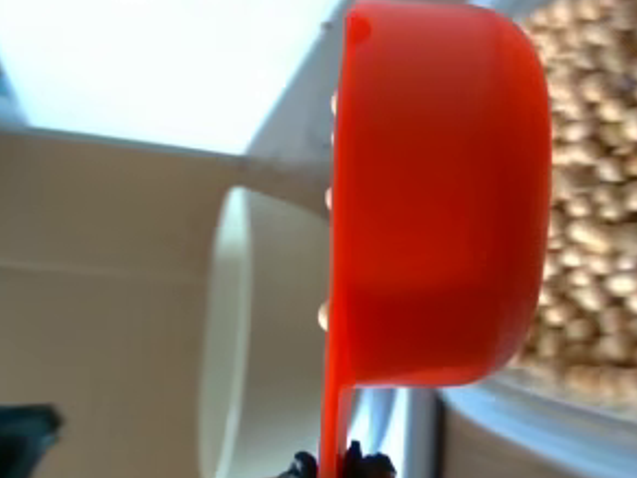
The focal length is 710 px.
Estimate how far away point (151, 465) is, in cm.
114.1
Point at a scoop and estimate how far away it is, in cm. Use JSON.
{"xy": [439, 186], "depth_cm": 8.4}
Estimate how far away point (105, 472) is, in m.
1.12
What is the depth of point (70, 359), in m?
1.12
